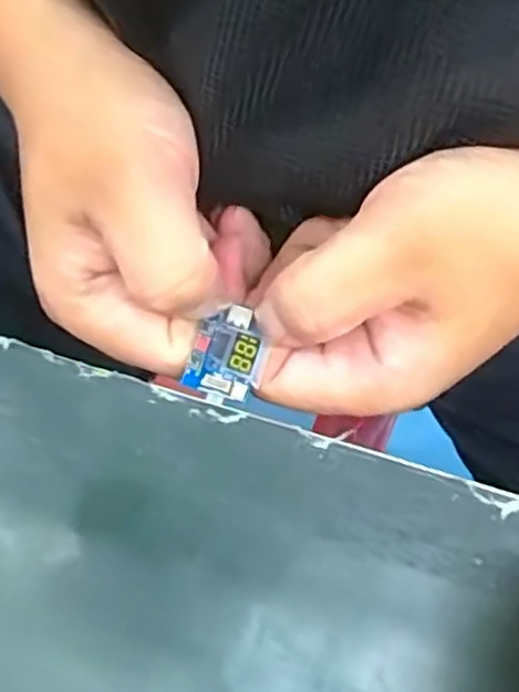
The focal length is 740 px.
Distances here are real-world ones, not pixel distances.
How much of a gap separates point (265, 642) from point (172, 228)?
118 millimetres

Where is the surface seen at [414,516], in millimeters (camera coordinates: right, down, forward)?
(45, 50, 217)

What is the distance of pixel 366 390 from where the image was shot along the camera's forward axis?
22.3cm

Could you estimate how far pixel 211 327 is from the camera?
0.233 metres

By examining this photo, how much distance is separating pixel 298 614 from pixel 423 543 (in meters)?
0.041

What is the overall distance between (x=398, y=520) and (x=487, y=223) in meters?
0.089

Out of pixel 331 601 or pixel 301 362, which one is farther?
pixel 301 362

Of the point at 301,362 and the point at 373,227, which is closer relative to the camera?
the point at 373,227

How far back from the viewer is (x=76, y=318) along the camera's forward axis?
0.768ft

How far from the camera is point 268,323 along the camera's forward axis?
9.01 inches

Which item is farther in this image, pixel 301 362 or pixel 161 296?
pixel 301 362

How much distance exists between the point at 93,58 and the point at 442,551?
180 mm

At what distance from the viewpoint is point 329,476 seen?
0.219 m

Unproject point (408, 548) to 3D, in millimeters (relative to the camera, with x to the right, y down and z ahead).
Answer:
(43, 58, 214)

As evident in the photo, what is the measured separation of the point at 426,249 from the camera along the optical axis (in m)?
0.201

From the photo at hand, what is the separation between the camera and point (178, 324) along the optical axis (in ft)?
0.778

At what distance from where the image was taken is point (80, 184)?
0.705 ft

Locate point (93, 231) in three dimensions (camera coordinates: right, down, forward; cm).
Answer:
(-5.0, -3.5, 22.1)

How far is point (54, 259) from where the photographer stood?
0.231m

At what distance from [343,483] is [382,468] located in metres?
0.012

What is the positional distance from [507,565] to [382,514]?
0.038 metres
